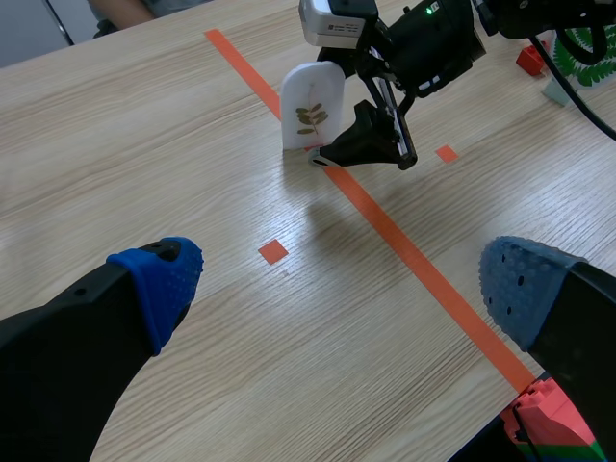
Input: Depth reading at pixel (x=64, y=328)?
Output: 6.9 cm.
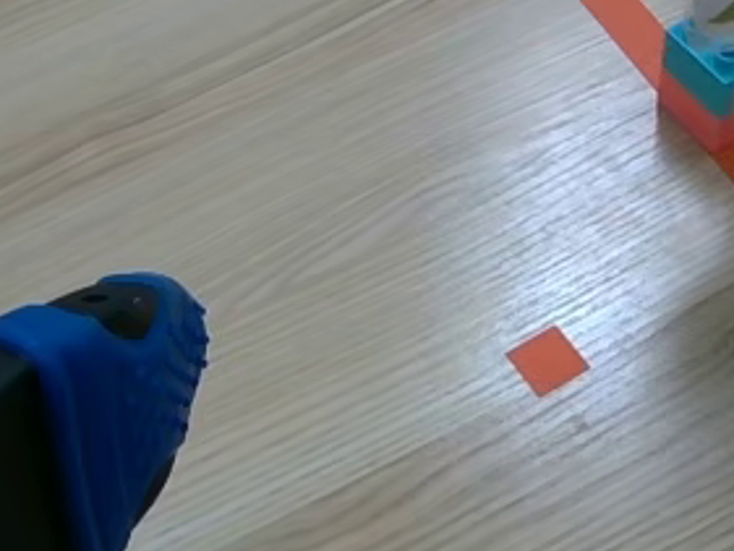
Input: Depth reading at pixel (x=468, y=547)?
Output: 31.3 cm.
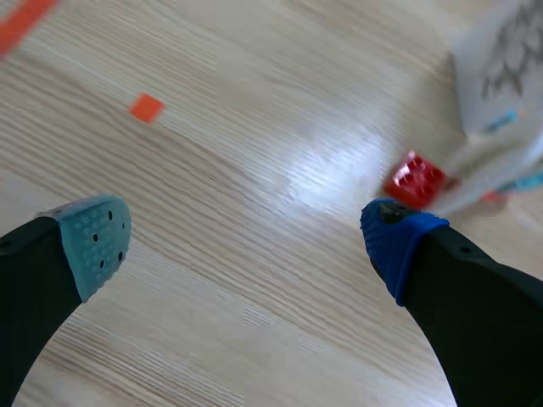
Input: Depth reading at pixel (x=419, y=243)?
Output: 9.3 cm.
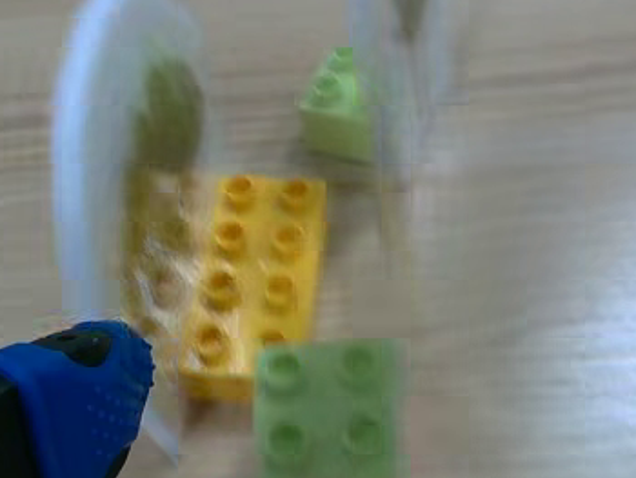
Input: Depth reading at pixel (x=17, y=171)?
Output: 26.6 cm.
